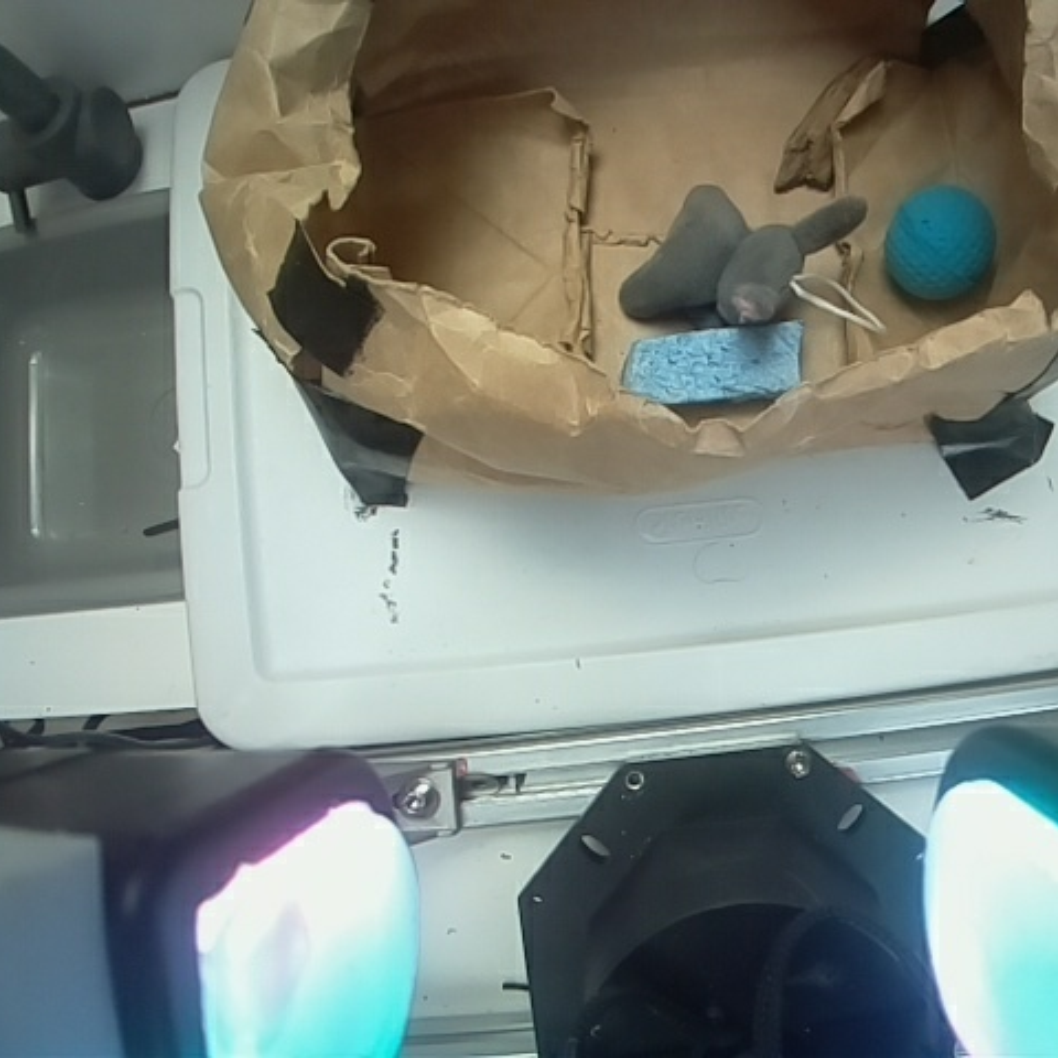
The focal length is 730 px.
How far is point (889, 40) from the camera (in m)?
0.28
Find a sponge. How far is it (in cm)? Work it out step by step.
Pixel: (715, 360)
Edge pixels: (621, 373), (802, 360)
Span in the image = √((802 - 621)² + (373 - 360)²) = 181 px
Physical span ≈ 6.7 cm
Depth = focal length · physical span / span in the image = 730 · 6.7 / 181 = 27.0 cm
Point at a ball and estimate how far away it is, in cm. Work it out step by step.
Pixel: (944, 241)
Edge pixels: (941, 186), (941, 305)
Span in the image = 305 - 186 = 119 px
Physical span ≈ 4.3 cm
Depth = focal length · physical span / span in the image = 730 · 4.3 / 119 = 26.4 cm
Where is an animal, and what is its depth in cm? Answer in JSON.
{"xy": [732, 254], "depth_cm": 26.0}
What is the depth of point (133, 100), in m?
0.32
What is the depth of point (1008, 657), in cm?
27.8
